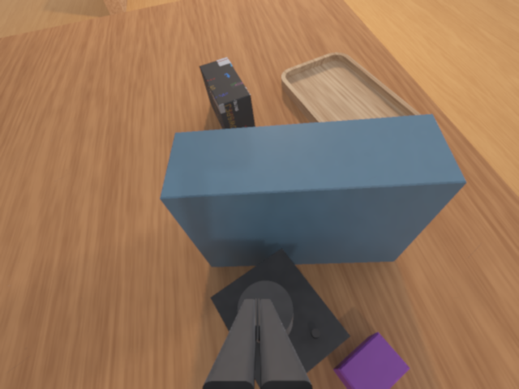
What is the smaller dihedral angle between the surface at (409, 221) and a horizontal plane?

approximately 90°

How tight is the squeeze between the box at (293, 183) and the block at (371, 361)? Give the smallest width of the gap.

approximately 6 centimeters

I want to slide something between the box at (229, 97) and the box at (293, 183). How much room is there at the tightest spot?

approximately 11 centimeters

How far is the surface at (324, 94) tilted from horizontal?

approximately 0°

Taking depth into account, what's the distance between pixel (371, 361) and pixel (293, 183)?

approximately 14 centimeters

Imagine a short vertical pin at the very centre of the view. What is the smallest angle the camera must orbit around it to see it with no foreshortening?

approximately 57°

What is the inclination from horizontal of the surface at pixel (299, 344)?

approximately 0°

